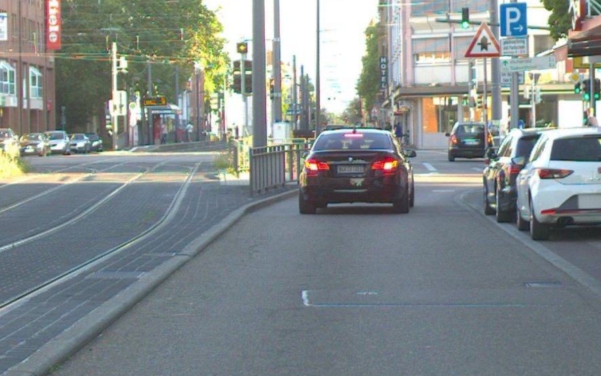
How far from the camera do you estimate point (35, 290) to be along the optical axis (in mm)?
20867

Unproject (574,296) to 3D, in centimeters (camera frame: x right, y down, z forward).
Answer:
(245, 96, 2081)

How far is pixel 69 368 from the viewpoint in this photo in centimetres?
1434

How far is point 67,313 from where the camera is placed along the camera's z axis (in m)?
18.3

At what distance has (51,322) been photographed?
17581 mm

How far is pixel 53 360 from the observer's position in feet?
48.0

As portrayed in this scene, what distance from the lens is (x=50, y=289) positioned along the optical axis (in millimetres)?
20867

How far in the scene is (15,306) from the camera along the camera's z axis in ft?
63.0

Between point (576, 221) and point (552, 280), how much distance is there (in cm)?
644

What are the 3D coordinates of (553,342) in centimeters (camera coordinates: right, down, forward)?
(181, 110, 1666)

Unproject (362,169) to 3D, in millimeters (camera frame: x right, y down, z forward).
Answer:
(1035, -296, 39111)

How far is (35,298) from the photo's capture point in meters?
20.1

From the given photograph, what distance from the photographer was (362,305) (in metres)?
20.0
